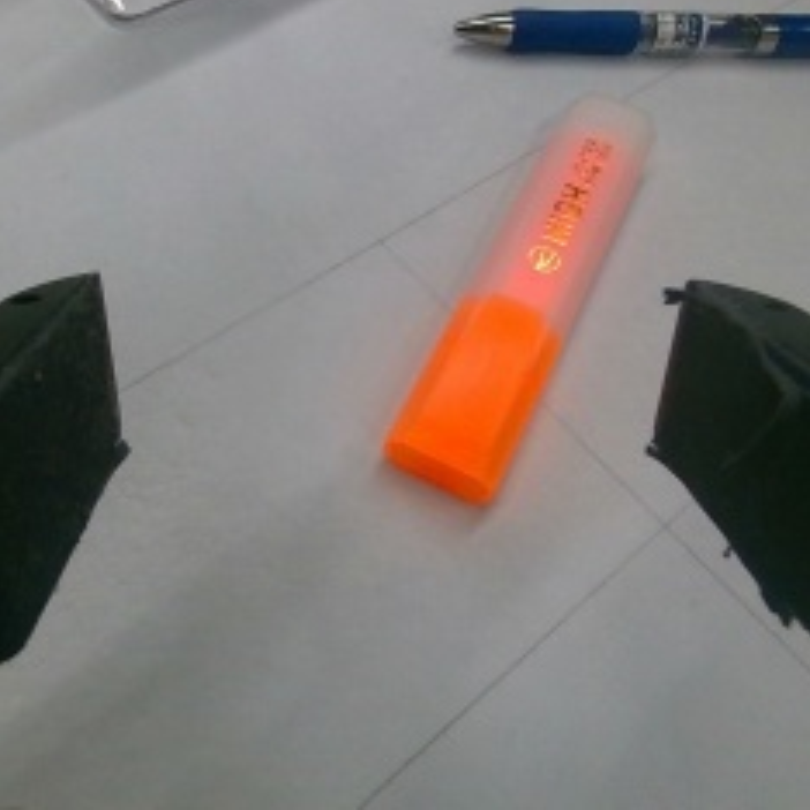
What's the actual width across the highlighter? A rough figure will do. roughly 2 centimetres
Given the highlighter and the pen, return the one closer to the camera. the highlighter
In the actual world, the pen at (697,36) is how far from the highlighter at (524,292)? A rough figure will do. roughly 12 centimetres
